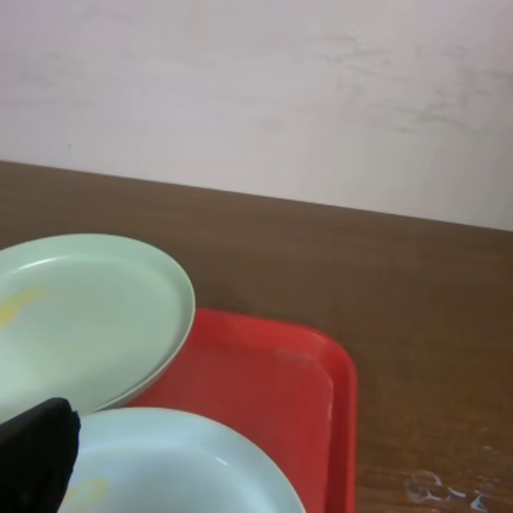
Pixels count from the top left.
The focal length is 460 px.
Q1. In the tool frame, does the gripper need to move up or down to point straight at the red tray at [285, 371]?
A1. down

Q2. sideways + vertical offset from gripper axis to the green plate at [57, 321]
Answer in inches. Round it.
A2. 7 in left, 5 in down

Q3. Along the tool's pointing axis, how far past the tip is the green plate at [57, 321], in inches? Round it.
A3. 9 in

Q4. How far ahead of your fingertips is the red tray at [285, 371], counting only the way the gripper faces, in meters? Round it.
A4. 0.20 m

